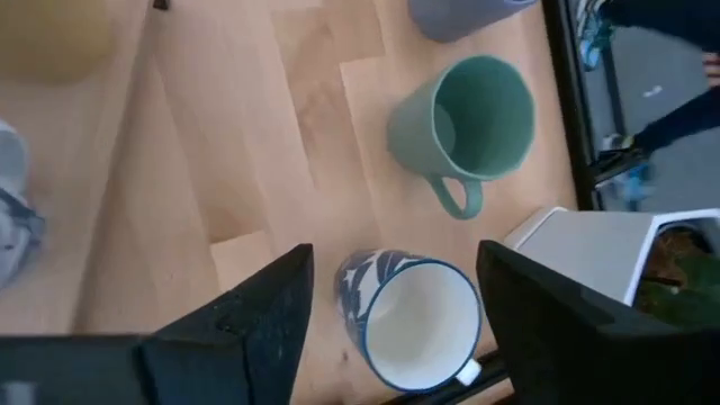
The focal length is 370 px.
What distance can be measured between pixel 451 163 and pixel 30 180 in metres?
0.265

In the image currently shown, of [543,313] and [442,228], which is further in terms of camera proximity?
[442,228]

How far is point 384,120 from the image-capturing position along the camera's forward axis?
13.12 inches

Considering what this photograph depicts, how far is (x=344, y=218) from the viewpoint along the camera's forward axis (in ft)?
1.056

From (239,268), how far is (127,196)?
0.319 feet

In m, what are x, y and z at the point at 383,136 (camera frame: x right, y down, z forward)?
(0.022, -0.061, 0.333)

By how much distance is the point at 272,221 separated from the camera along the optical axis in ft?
0.988

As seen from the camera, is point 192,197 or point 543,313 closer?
point 543,313

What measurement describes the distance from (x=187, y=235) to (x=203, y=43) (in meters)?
0.150

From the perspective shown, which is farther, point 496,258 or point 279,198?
point 279,198

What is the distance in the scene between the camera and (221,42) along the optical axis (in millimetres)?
285

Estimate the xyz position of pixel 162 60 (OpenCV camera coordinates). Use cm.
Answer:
(-14.8, -10.8, 27.2)

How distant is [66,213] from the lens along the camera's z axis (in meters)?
0.225

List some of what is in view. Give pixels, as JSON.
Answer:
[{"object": "patterned mug", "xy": [412, 324]}]

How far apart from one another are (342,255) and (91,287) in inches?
7.44

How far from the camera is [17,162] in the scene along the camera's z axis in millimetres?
216

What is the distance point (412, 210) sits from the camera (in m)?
0.344

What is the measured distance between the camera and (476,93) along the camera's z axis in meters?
0.299
